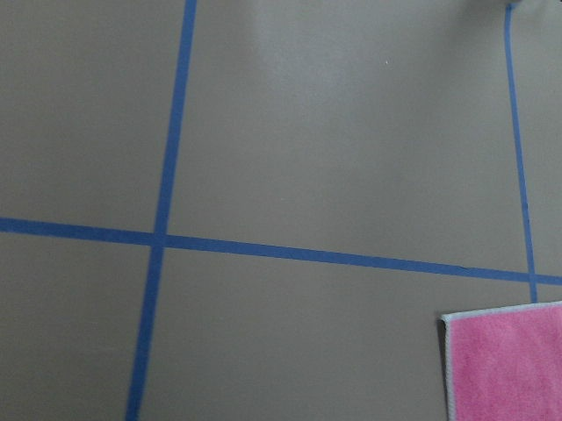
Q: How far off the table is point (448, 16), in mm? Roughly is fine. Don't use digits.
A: zero millimetres
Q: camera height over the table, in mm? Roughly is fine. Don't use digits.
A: three hundred twenty-eight millimetres
